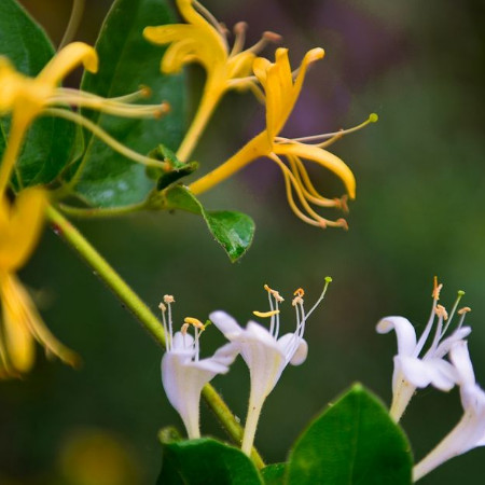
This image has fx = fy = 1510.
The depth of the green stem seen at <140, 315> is 29.1 centimetres.
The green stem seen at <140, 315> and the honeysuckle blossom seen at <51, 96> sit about 5.6 centimetres from each other.
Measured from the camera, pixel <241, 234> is 28.6 centimetres away.
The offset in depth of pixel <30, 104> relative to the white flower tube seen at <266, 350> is -4.0 centimetres.
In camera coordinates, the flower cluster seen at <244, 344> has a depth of 28.1 centimetres.
